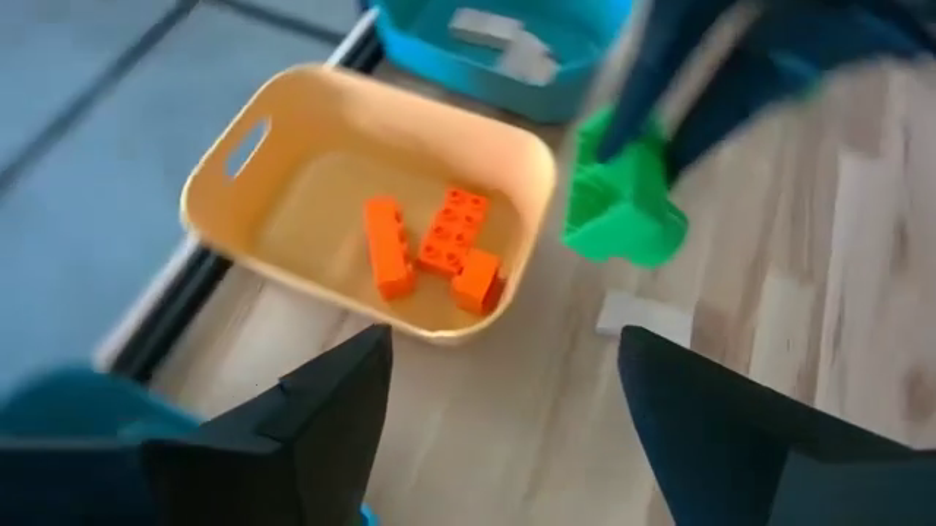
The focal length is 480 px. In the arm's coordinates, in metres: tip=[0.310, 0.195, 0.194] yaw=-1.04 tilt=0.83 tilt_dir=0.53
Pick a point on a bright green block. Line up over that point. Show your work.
Bright green block: pixel (625, 224)
Going straight down, the gripper lands at: (489, 452)
Gap right in the picture ≈ 0.050 m
Gap up in the picture ≈ 0.067 m
Picture right, in the arm's axes = (cos(yaw), sin(yaw)) = (cos(-1.04), sin(-1.04)) = (0.506, -0.862)
Picture up, in the arm's axes = (-sin(yaw), cos(yaw)) = (0.862, 0.506)
Move = gap right · picture right + gap up · picture up = 0.050 · (0.506, -0.862) + 0.067 · (0.862, 0.506) = (0.083, -0.009) m
New position = tip + move = (0.310, 0.195) + (0.083, -0.009) = (0.393, 0.186) m
Distance to move = √(0.083² + (-0.009)²) = 0.083 m
Lined up already (within 0.02 m)? 0.083 ≥ 0.02, so no
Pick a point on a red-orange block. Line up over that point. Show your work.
Red-orange block: pixel (388, 247)
Going straight down, the gripper lands at: (489, 452)
Gap right in the picture ≈ -0.066 m
Gap up in the picture ≈ 0.125 m
Picture right, in the arm's axes = (cos(yaw), sin(yaw)) = (cos(-1.04), sin(-1.04)) = (0.506, -0.862)
Picture up, in the arm's axes = (-sin(yaw), cos(yaw)) = (0.862, 0.506)
Move = gap right · picture right + gap up · picture up = -0.066 · (0.506, -0.862) + 0.125 · (0.862, 0.506) = (0.074, 0.120) m
New position = tip + move = (0.310, 0.195) + (0.074, 0.120) = (0.384, 0.315) m
Distance to move = √(0.074² + 0.120²) = 0.141 m
Lined up already (within 0.02 m)? 0.141 ≥ 0.02, so no
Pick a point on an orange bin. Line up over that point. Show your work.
Orange bin: pixel (361, 140)
Going straight down, the gripper lands at: (489, 452)
Gap right in the picture ≈ -0.095 m
Gap up in the picture ≈ 0.224 m
Picture right, in the arm's axes = (cos(yaw), sin(yaw)) = (cos(-1.04), sin(-1.04)) = (0.506, -0.862)
Picture up, in the arm's axes = (-sin(yaw), cos(yaw)) = (0.862, 0.506)
Move = gap right · picture right + gap up · picture up = -0.095 · (0.506, -0.862) + 0.224 · (0.862, 0.506) = (0.145, 0.195) m
New position = tip + move = (0.310, 0.195) + (0.145, 0.195) = (0.455, 0.390) m
Distance to move = √(0.145² + 0.195²) = 0.243 m
Lined up already (within 0.02 m)? 0.243 ≥ 0.02, so no
